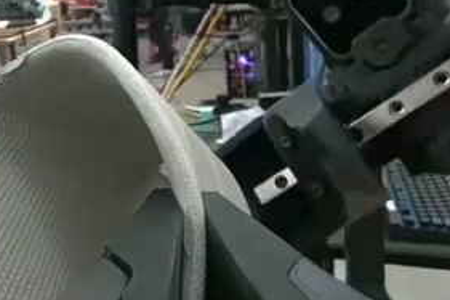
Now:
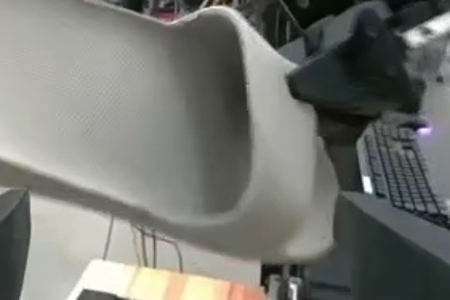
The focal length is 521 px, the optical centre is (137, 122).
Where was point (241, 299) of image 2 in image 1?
out of view
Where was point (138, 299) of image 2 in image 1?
out of view
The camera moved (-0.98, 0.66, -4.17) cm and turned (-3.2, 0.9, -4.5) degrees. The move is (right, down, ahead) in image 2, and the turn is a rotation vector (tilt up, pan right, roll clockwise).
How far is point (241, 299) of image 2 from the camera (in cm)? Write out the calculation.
Match in image 1: out of view, so can't triangulate
Estimated depth ≈ 81.8 cm
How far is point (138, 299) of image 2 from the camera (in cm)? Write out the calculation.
Match in image 1: out of view, so can't triangulate
Estimated depth ≈ 82.9 cm
